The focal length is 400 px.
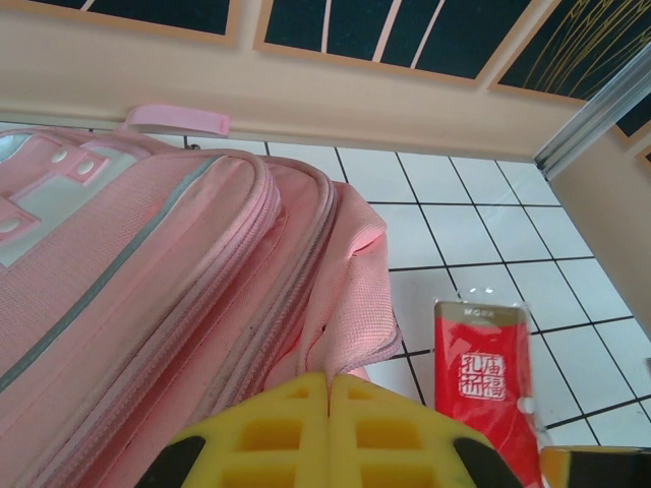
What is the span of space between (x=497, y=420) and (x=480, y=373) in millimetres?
41

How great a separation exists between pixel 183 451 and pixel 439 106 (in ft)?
2.022

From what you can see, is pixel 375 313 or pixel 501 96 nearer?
pixel 375 313

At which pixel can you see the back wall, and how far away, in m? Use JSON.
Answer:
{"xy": [407, 102], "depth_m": 0.574}

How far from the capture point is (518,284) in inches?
20.91

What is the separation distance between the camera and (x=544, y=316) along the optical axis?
0.514 metres

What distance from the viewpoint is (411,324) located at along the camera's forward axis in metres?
0.440

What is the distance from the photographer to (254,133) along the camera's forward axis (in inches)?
20.81

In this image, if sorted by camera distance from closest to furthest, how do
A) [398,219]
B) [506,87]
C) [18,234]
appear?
[18,234] < [398,219] < [506,87]

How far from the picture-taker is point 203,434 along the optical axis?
0.216ft

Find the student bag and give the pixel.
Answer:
(154, 286)

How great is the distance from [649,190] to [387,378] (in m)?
0.548

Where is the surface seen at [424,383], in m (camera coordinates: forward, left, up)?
(0.406, -0.102, -0.139)

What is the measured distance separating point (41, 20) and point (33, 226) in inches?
9.19

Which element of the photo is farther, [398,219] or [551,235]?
[551,235]

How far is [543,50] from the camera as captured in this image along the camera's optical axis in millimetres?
555

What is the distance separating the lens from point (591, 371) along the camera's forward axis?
488 mm

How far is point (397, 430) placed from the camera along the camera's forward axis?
0.237 ft

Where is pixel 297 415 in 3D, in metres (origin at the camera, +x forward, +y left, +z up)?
(0.072, 0.005, -0.030)
